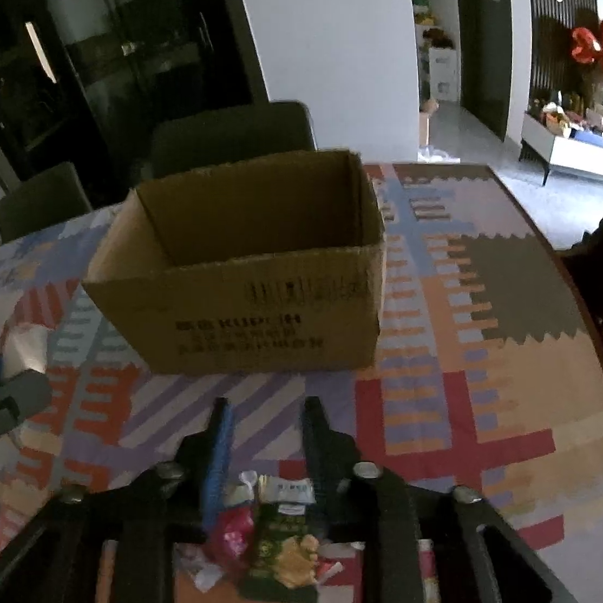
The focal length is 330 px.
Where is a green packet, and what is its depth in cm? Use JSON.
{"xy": [281, 551], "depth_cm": 19.5}
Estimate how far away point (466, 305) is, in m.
0.32
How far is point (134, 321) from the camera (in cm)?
27.1
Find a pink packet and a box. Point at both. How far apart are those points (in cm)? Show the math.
Pink packet: at (230, 535), depth ≈ 20.7 cm
Box: at (241, 319), depth ≈ 25.6 cm
Difference in the image plane ≈ 16.0 cm
Depth difference = 25.6 − 20.7 = 4.9 cm
Total distance = √(difference in the image plane² + depth difference²) = √(16.0² + 4.9²) = 16.7 cm
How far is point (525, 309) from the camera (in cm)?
29.8
